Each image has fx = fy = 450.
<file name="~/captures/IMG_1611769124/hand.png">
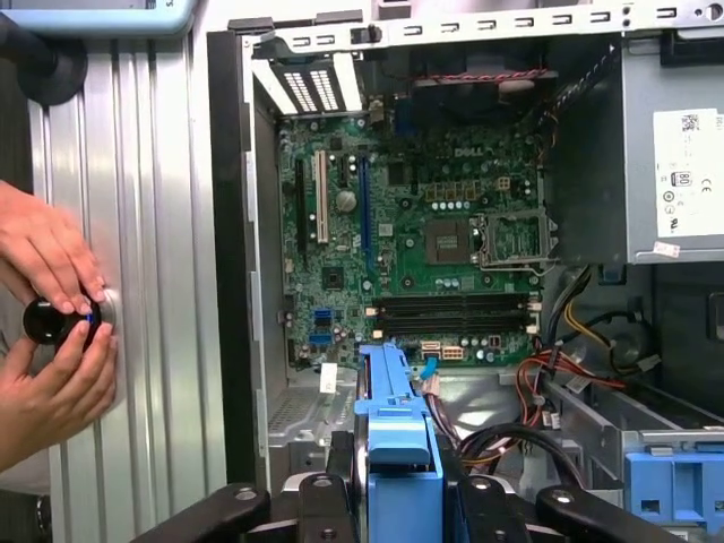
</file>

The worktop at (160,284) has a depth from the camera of 46 centimetres.
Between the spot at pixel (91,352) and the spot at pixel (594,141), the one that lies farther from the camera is the spot at pixel (91,352).
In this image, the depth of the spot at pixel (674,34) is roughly 26 centimetres.
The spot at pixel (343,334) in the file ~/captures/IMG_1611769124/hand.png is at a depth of 42 centimetres.
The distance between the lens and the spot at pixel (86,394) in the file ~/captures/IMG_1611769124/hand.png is 44 centimetres.
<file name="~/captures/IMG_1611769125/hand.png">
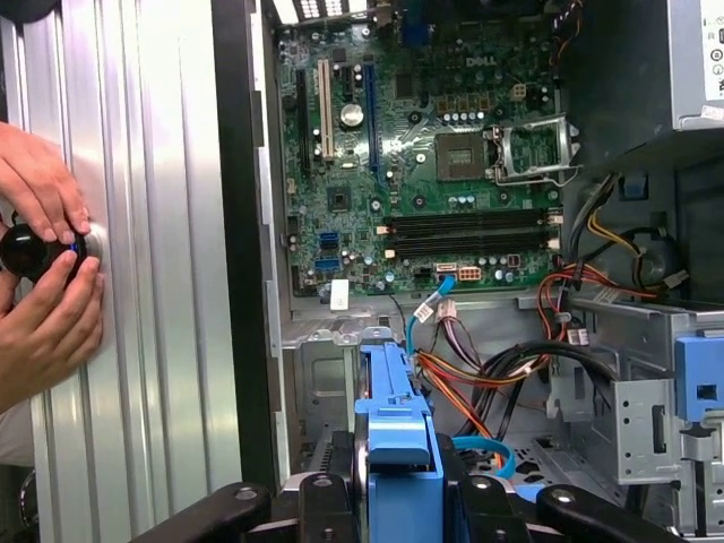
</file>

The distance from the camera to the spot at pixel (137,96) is 42 centimetres.
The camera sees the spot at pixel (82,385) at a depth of 44 centimetres.
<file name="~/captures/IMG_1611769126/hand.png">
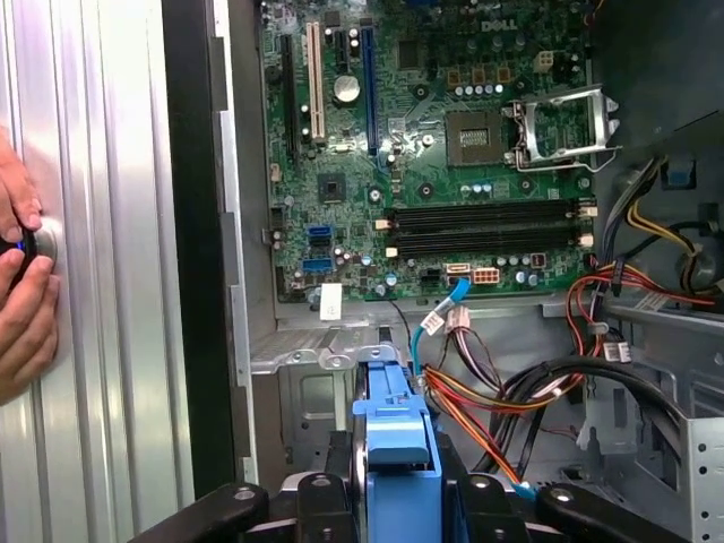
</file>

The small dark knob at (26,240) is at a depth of 35 centimetres.
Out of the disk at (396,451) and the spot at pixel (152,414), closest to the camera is the disk at (396,451).
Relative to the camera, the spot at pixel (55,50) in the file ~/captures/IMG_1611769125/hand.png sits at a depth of 43 centimetres.
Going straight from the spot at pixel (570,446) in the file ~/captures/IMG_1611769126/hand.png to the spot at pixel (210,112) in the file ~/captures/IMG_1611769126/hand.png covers 35 centimetres.
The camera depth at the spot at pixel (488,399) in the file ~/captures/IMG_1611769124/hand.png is 44 centimetres.
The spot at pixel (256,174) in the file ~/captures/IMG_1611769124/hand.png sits 28 centimetres from the camera.
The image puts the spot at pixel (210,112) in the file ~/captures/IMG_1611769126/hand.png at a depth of 19 centimetres.
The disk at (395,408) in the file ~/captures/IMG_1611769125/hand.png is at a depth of 14 centimetres.
